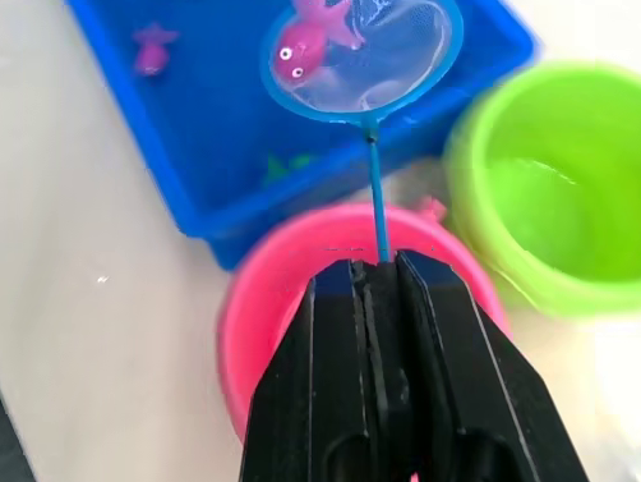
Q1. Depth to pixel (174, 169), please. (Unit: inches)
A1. I'd say 8.8 in.

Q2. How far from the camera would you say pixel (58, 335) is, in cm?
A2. It's about 26.7 cm away.

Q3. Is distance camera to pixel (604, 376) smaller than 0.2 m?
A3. no

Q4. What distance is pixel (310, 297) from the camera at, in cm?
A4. Looks like 7.4 cm.

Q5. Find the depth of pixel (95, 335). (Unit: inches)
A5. It's roughly 10.5 in from the lens.

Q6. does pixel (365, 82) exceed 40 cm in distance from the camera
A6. no

